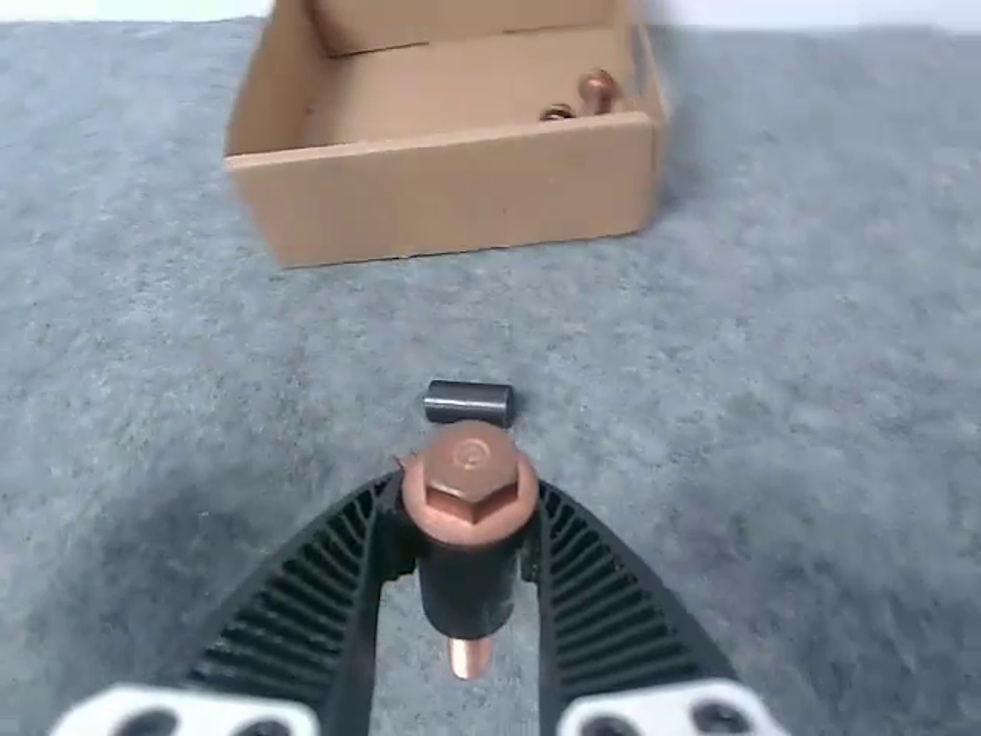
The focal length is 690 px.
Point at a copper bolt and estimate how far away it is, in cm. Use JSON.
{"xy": [598, 85], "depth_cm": 37.5}
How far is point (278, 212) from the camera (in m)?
0.32
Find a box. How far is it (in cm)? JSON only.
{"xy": [325, 152], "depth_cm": 29.3}
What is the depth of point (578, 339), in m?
0.31
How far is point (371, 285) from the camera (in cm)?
33.9
